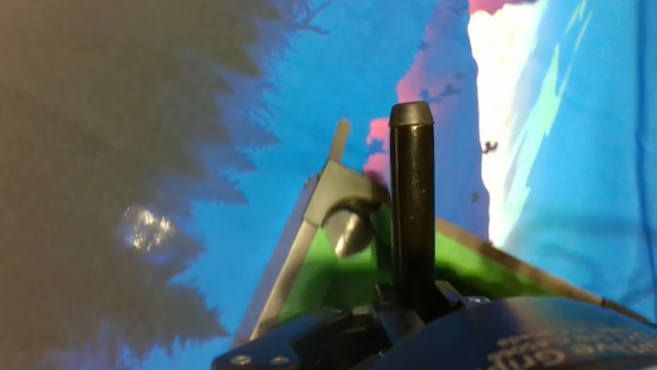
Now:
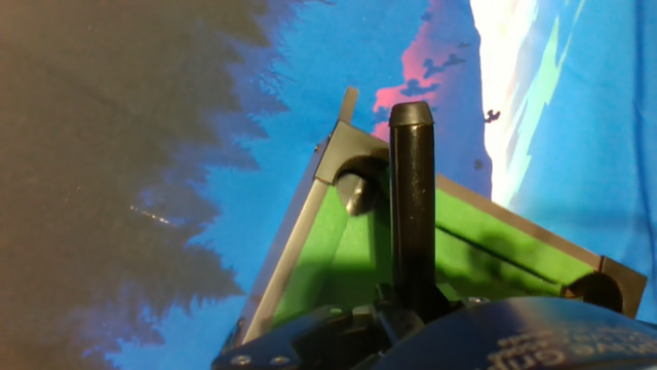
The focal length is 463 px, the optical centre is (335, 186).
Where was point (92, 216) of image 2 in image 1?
[71, 254]
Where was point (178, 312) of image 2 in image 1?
[159, 354]
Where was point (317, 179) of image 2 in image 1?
[306, 220]
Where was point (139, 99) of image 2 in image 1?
[123, 131]
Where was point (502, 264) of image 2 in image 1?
hidden
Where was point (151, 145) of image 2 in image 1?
[134, 179]
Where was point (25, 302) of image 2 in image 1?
[0, 345]
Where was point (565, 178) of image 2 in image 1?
[565, 211]
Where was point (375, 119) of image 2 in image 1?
[368, 151]
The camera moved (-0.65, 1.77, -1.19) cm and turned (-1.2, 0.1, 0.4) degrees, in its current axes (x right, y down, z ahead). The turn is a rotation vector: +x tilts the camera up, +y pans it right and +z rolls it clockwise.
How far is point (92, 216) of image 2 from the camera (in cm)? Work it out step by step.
In image 1: (71, 254)
Lens distortion: small
Without the rotation = (71, 254) rotated by (1.2, -0.1, -0.4) degrees = (71, 246)
Disparity in y = 246 - 216 = 30 px
Pixels from centre = 246 - 186 = 60 px
Depth = (focal length * move down - pixels from centre * move ahead) / disparity = (463 * 1.77 - 60 * (-1.19)) / 30 = (819.51 - (-71.4)) / 30 = 890.91 / 30 = 29.7 cm
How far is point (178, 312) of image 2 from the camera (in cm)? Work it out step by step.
In image 1: (159, 354)
Lens distortion: small
Without the rotation = (159, 354) rotated by (1.2, -0.1, -0.4) degrees = (161, 344)
Disparity in y = 344 - 312 = 32 px
Pixels from centre = 344 - 186 = 158 px
Depth = (focal length * move down - pixels from centre * move ahead) / disparity = (463 * 1.77 - 158 * (-1.19)) / 32 = (819.51 - (-188.02)) / 32 = 1007.53 / 32 = 31.5 cm
